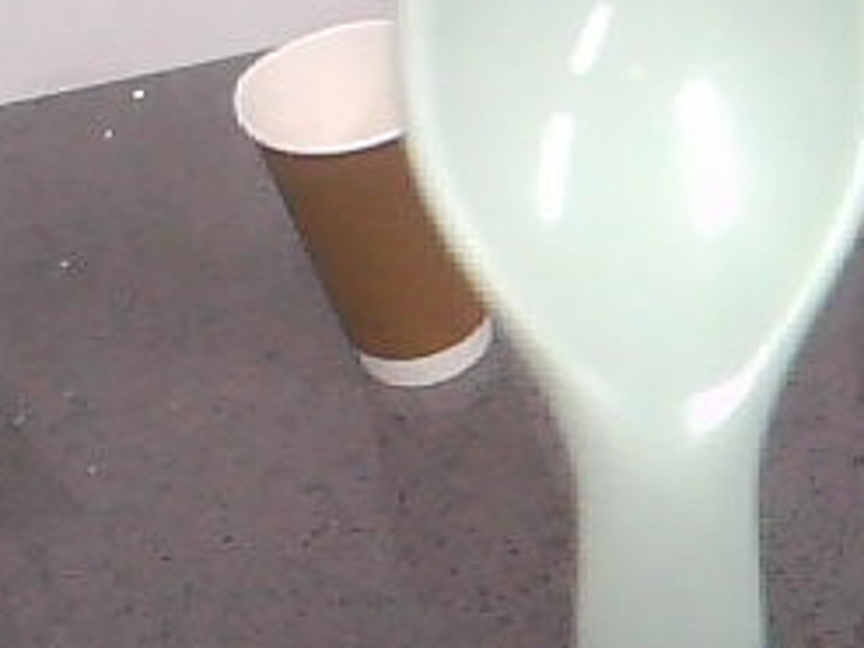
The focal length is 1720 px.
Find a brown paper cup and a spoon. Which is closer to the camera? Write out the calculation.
Brown paper cup: at (320, 103), depth ≈ 67.4 cm
Spoon: at (645, 8), depth ≈ 15.0 cm
Compare the depths: 15.0 < 67.4
Closer to the camera: spoon
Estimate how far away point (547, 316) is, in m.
0.13
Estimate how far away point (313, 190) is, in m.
0.63
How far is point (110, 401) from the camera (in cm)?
72.9
